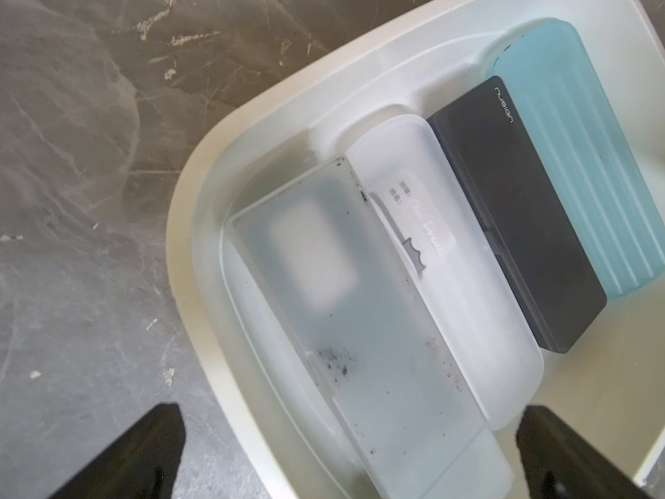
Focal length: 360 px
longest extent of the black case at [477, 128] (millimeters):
197
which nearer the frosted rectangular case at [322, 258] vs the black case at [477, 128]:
frosted rectangular case
